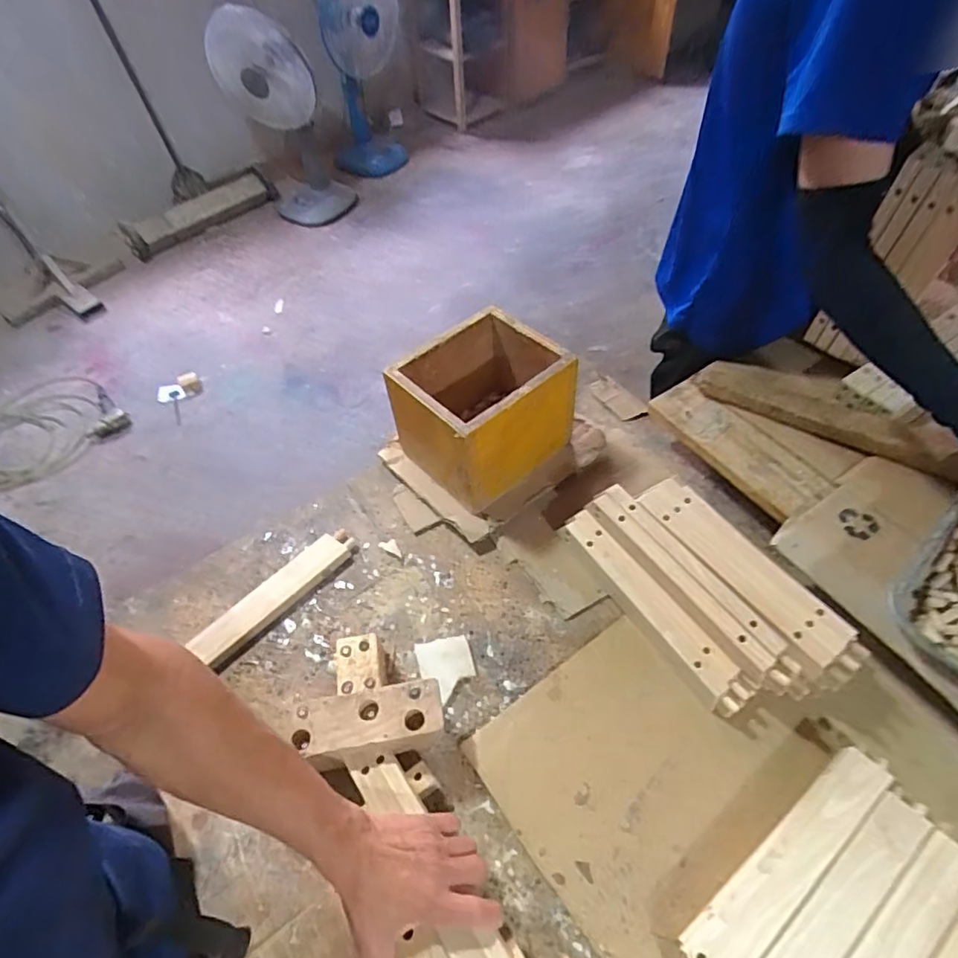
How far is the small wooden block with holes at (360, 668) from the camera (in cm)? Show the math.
Opposite edges: (361, 634), (361, 692)
Actual size ≈ 6.7 cm
Size in pixels = 692 - 634 = 58 px
Focal length ≈ 580 px
Distance from the camera = focal length · actual size / size in pixels = 580 · 6.7 / 58 = 67.0 cm
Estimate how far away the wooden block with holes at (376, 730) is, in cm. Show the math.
Opposite edges: (290, 740), (442, 711)
Actual size ≈ 16.7 cm
Size in pixels = √((442 - 290)² + (740 - 711)²) = 155 px
Distance from the camera = focal length · actual size / size in pixels = 580 · 16.7 / 155 = 62.5 cm
